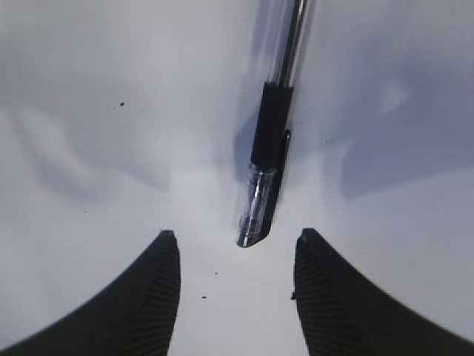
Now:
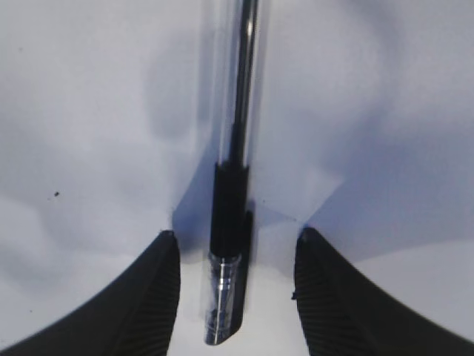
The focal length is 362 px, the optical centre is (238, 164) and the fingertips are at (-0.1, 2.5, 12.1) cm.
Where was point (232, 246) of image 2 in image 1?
[270, 158]
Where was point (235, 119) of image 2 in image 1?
[287, 48]
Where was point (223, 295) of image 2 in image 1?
[256, 203]
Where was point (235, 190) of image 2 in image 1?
[280, 107]
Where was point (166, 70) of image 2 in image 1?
out of view
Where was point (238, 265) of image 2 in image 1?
[273, 176]
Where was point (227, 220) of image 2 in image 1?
[269, 133]
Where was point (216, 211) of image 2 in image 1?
[261, 124]
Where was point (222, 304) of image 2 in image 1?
[255, 211]
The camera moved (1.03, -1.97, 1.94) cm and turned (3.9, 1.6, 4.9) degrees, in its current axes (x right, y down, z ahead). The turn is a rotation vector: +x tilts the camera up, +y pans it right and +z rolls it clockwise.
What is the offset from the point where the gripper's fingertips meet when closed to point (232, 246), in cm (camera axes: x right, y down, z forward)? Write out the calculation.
Match in image 1: (270, 158)
Lens distortion: small
Corrected for the turn = (270, 158) rotated by (-3.9, -1.6, -4.9) degrees = (260, 180)
Parallax in y = 180 - 246 = -66 px
Pixels from centre = 180 - 164 = 16 px
Depth = (focal length · move down - pixels from centre · move ahead) / parallax = (362 · (-1.97) - 16 · 1.94) / (-66) = (-713.14 - 31.04) / (-66) = -744.18 / (-66) = 11.3 cm
Right of the camera = (x - centre x) · depth / focal length = (232 - 238) · 11.3 / 362 = -0.2 cm
Down from the camera = (y - centre y) · depth / focal length = (246 - 164) · 11.3 / 362 = 2.6 cm
Offset = (right, down, depth) - fingertips = (-0.2, 2.6, 11.3) - (-0.1, 2.5, 12.1) = (-0.1, 0.1, -0.8) cm
Between the fingers? yes
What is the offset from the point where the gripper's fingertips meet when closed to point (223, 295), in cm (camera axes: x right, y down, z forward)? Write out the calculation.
Match in image 1: (256, 203)
Lens distortion: small
Corrected for the turn = (256, 203) rotated by (-3.9, -1.6, -4.9) degrees = (250, 227)
Parallax in y = 227 - 295 = -68 px
Pixels from centre = 227 - 164 = 63 px
Depth = (focal length · move down - pixels from centre · move ahead) / parallax = (362 · (-1.97) - 63 · 1.94) / (-68) = (-713.14 - 122.22) / (-68) = -835.36 / (-68) = 12.3 cm
Right of the camera = (x - centre x) · depth / focal length = (223 - 238) · 12.3 / 362 = -0.5 cm
Down from the camera = (y - centre y) · depth / focal length = (295 - 164) · 12.3 / 362 = 4.5 cm
Offset = (right, down, depth) - fingertips = (-0.5, 4.5, 12.3) - (-0.1, 2.5, 12.1) = (-0.4, 2.0, 0.2) cm
Between the fingers? maybe
